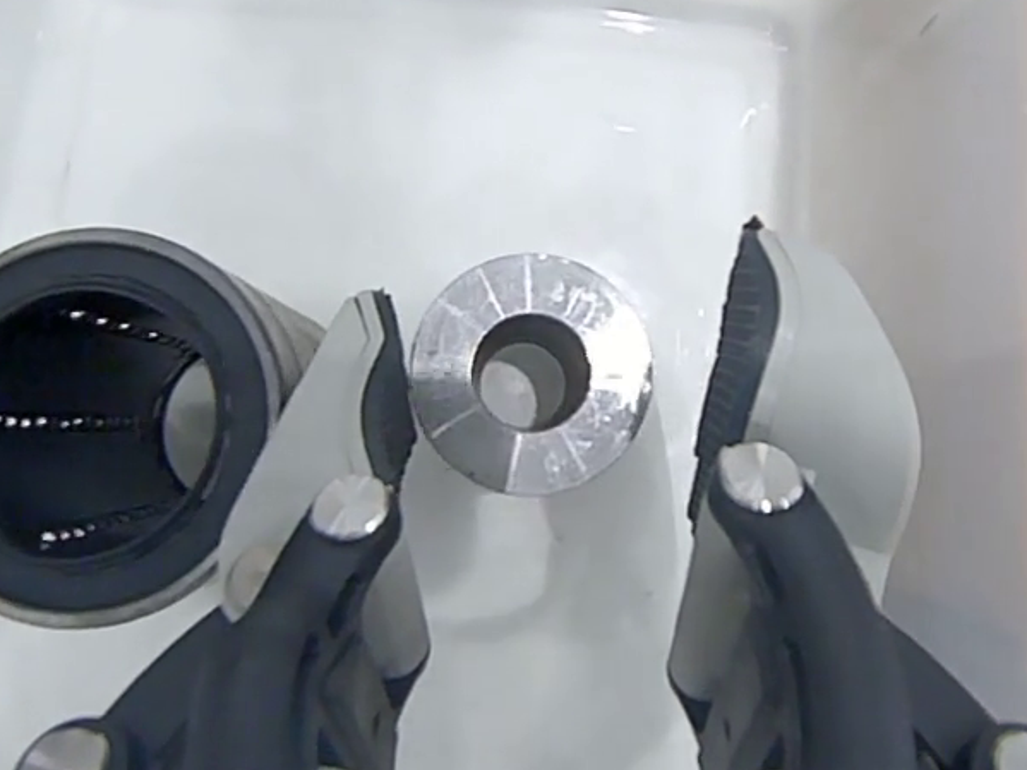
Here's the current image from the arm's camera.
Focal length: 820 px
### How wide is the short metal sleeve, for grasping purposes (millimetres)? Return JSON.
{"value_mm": 38}

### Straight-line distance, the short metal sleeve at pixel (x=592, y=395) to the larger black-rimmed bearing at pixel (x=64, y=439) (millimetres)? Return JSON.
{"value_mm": 82}

